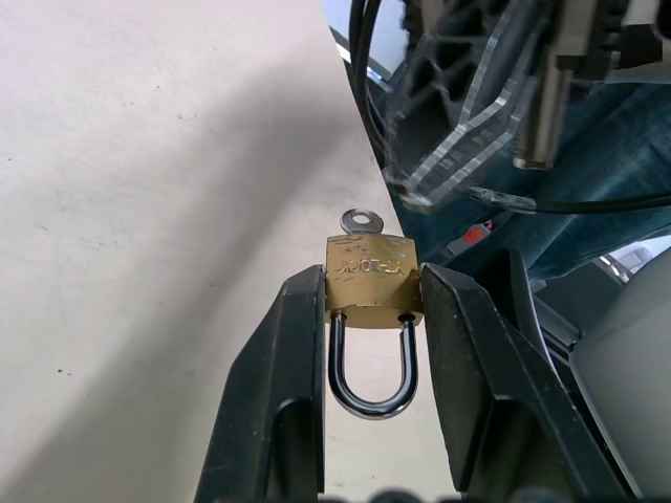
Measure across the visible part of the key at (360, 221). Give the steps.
Physical span ≈ 1.2 cm
Opposite edges: (340, 221), (383, 221)
Apparent span = 383 − 340 = 43 px
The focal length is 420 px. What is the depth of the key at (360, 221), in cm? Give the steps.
Depth = focal length × physical span ÷ apparent span = 420 × 1.2 ÷ 43 = 11.7 cm
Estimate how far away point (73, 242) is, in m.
0.136
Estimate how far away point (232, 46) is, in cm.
26.7
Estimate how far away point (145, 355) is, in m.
0.129
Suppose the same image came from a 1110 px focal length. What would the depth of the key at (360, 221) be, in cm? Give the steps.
Depth = focal length × physical span ÷ apparent span = 1110 × 1.2 ÷ 43 = 31.0 cm
